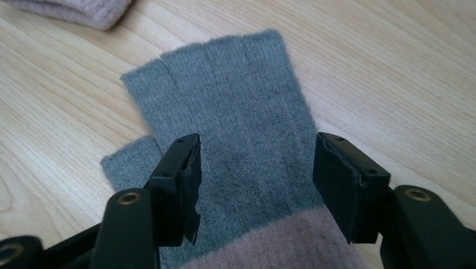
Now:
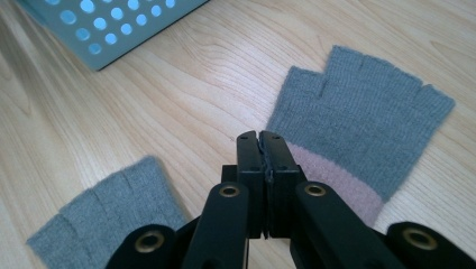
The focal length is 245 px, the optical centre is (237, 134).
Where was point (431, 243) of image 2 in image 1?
on the gripper
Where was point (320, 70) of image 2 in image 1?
out of view
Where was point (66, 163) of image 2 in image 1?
out of view
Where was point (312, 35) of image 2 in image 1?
out of view
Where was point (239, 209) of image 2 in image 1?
on the gripper
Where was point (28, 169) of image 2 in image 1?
out of view
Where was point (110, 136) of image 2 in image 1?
out of view
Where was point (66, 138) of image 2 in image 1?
out of view
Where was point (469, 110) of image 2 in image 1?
out of view
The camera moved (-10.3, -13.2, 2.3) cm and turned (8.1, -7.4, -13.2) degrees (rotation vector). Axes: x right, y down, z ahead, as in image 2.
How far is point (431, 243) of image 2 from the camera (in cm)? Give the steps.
Same point in image 1: it moves with the camera, so can't triangulate
Estimated depth ~ 5.2 cm
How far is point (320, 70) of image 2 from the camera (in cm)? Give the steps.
Same point in image 1: out of view, so can't triangulate
Estimated depth ~ 20.2 cm
